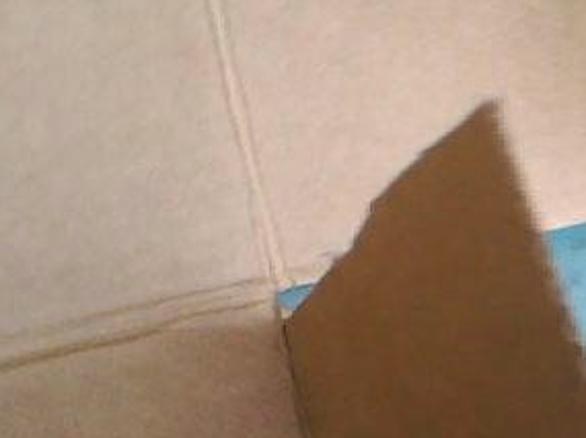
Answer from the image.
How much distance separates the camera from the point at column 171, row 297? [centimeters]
18.5
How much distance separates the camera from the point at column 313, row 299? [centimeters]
17.1
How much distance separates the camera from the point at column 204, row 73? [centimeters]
19.2
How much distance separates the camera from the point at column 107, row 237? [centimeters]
18.3
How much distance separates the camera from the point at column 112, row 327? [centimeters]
18.1
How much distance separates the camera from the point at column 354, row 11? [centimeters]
20.4
